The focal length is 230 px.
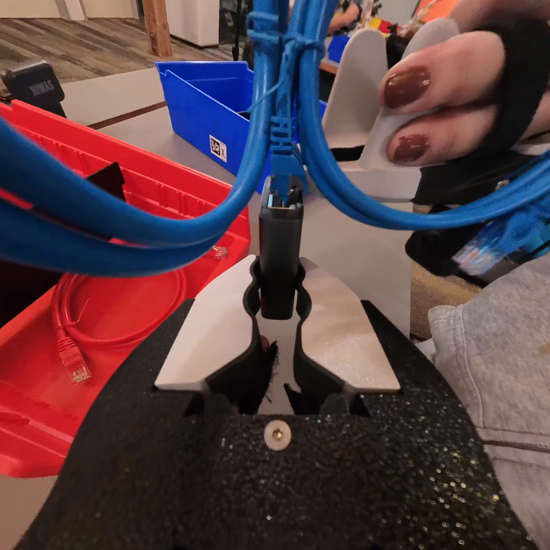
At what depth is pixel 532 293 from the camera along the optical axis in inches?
7.24

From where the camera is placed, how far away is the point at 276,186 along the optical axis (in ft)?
0.268

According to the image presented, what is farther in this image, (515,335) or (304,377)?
(515,335)

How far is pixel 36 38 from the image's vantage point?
236.2 cm

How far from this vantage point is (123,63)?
2.454 metres

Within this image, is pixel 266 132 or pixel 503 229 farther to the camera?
pixel 503 229

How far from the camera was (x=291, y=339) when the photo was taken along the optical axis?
24.8 cm

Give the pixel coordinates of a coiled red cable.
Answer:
[98, 321]

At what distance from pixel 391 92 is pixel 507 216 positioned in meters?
0.068

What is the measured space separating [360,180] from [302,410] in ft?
0.648

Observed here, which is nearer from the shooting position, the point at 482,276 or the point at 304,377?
the point at 304,377

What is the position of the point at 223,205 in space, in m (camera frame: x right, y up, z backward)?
(-0.016, 0.021, -0.070)

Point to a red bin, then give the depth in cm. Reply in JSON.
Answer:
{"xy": [166, 190], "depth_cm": 23.8}

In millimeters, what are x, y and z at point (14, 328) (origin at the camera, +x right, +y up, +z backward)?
(-218, -45, -193)

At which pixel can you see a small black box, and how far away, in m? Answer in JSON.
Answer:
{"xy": [279, 247], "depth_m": 0.094}

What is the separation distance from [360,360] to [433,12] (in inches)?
155.66

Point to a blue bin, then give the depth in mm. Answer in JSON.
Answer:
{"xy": [205, 110], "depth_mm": 356}

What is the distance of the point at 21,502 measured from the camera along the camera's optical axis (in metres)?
0.144

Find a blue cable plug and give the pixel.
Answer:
(282, 160)

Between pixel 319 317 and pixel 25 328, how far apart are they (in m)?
0.256

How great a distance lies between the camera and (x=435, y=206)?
0.180 meters

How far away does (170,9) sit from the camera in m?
3.230

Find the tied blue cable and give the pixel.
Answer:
(119, 226)
